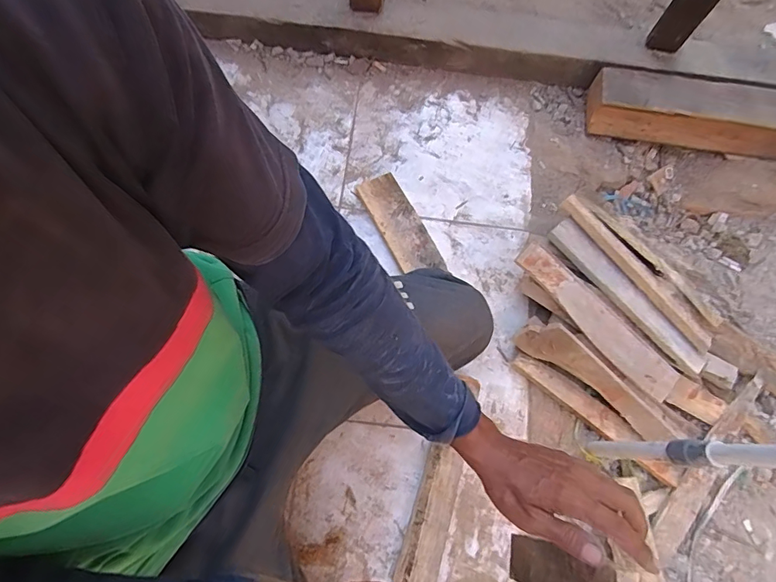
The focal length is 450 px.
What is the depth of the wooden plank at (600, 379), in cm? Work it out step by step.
Opposite edges: (525, 326), (678, 436)
Actual span ≈ 32.6 cm
Apparent span = sqrt((678 - 525)^2 + (436 - 326)^2) = 188 px
Distance = focal length * actual span / apparent span = 450 * 32.6 / 188 = 78.0 cm
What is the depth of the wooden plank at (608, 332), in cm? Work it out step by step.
Opposite edges: (523, 249), (670, 392)
Actual span ≈ 35.3 cm
Apparent span = sqrt((670 - 523)^2 + (392 - 249)^2) = 205 px
Distance = focal length * actual span / apparent span = 450 * 35.3 / 205 = 77.5 cm
